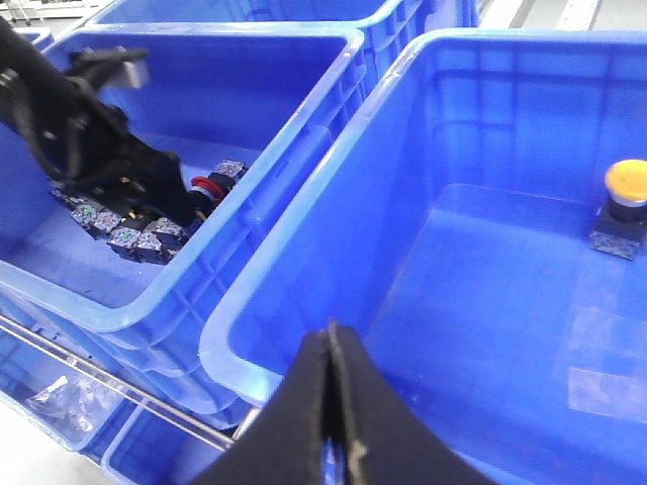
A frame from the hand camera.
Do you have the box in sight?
yes
